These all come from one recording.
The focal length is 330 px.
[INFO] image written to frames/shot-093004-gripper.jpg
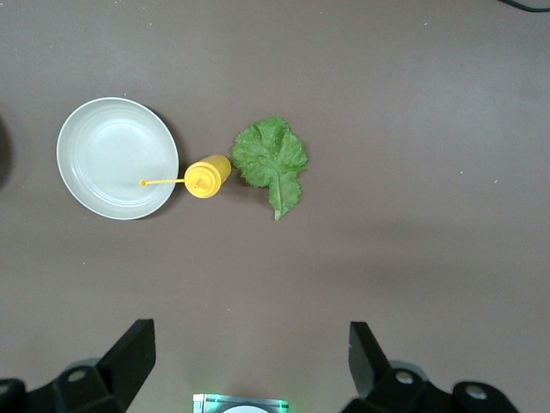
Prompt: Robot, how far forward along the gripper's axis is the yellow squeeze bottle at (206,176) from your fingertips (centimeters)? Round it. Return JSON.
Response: {"value_cm": 27}

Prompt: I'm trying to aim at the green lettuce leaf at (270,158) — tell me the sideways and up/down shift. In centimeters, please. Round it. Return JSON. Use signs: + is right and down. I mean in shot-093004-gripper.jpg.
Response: {"right_cm": 0, "down_cm": -10}

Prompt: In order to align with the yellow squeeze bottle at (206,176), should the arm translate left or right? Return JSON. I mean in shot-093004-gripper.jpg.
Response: {"value": "left"}

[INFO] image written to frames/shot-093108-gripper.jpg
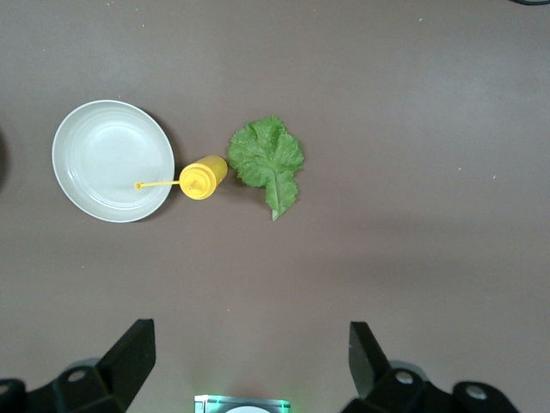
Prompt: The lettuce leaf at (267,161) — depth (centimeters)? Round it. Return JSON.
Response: {"value_cm": 55}

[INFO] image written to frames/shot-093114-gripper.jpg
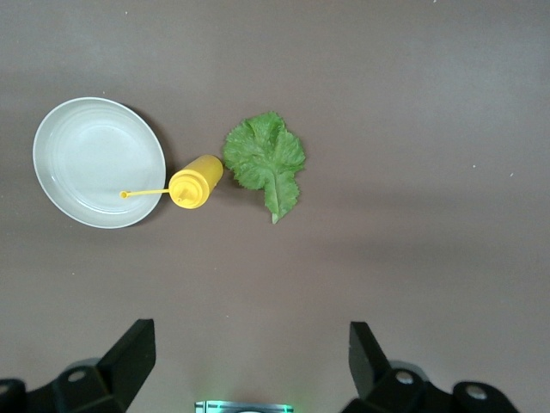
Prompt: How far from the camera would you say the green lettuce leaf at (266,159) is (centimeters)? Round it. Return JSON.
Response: {"value_cm": 51}

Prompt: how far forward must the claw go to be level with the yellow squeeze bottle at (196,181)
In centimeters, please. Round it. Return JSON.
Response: {"value_cm": 23}

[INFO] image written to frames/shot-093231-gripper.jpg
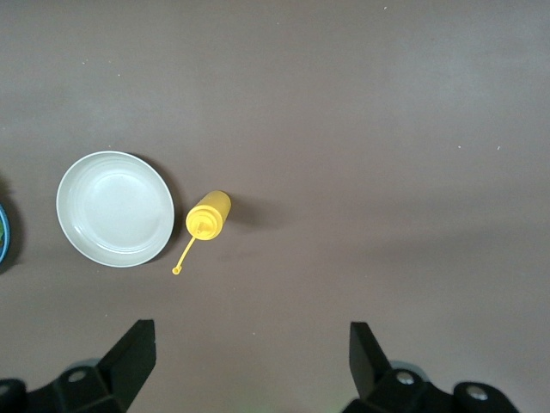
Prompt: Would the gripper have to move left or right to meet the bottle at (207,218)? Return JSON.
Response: {"value": "left"}

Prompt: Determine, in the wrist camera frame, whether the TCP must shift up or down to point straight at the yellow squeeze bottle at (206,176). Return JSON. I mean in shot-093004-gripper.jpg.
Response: {"value": "up"}

